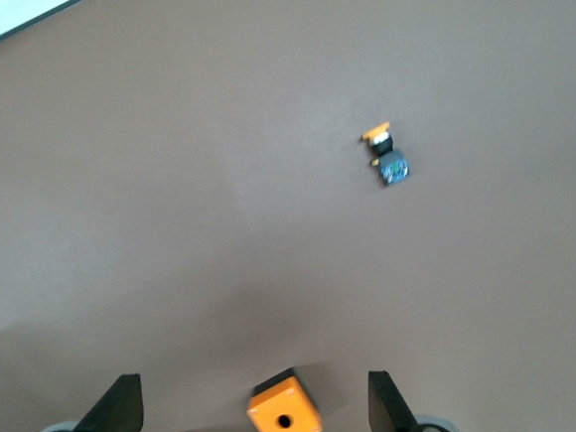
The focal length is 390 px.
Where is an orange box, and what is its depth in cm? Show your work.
Location: (281, 409)
Opposite edges: (256, 427), (309, 397)
Apparent size = sqrt((309 - 256)**2 + (427 - 397)**2) = 61 px
Physical size ~ 8.3 cm
Depth = focal length * physical size / apparent size = 390 * 8.3 / 61 = 53.1 cm
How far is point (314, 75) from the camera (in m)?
0.52
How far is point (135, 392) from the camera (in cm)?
14.8
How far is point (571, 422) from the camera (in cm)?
57.7
